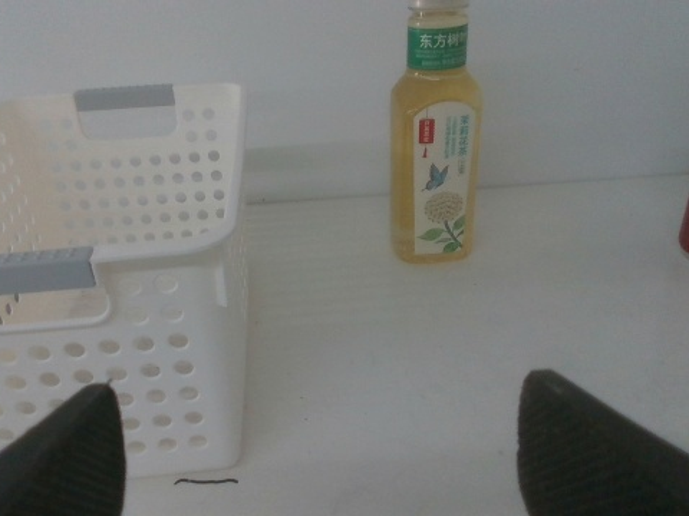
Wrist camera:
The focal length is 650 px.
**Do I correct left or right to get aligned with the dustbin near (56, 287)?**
left

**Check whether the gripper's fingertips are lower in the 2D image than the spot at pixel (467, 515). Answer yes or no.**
no

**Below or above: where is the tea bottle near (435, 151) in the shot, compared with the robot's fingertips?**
above

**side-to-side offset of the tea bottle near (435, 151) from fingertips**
9.3 cm to the right

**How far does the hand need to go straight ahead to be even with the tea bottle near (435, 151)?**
36.2 cm

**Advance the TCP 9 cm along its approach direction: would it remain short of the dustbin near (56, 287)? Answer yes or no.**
yes

